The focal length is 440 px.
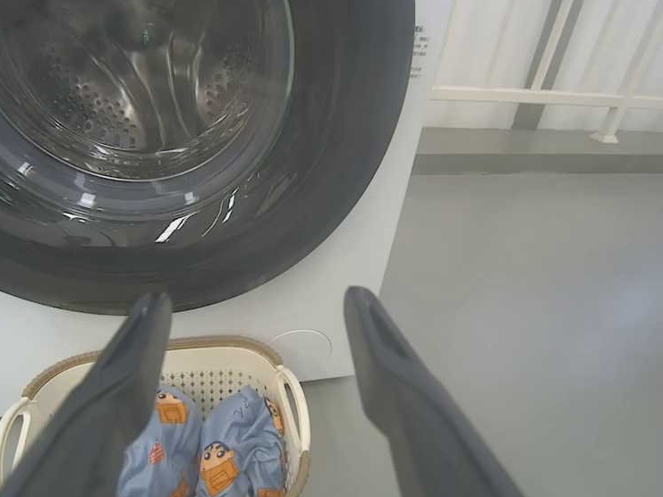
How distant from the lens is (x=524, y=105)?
58.87 inches

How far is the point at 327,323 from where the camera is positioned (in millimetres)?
571

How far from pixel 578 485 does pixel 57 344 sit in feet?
2.086

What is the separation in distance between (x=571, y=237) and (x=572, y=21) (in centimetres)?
67.0

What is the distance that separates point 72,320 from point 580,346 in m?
0.767

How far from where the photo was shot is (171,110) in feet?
1.347

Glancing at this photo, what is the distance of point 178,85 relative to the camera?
398 mm

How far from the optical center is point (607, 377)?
74.0 cm

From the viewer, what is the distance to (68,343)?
0.464 meters

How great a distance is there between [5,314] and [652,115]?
72.50 inches

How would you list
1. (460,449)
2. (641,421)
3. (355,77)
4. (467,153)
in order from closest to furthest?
(460,449)
(355,77)
(641,421)
(467,153)

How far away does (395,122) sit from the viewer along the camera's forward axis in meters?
0.374

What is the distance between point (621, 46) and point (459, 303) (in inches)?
41.41

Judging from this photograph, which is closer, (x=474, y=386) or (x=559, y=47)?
(x=474, y=386)

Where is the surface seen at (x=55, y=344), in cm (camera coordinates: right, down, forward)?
(-30.7, 10.9, 45.8)

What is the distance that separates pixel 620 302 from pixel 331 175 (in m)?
0.754

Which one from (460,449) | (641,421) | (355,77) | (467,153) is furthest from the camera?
(467,153)

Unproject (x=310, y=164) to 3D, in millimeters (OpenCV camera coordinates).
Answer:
(-20, -75, 394)

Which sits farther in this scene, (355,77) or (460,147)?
(460,147)

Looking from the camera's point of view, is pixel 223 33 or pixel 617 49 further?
pixel 617 49

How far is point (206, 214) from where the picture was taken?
1.352 feet

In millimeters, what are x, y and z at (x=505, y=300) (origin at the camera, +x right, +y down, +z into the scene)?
(310, 95, 866)

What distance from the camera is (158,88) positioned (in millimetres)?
397
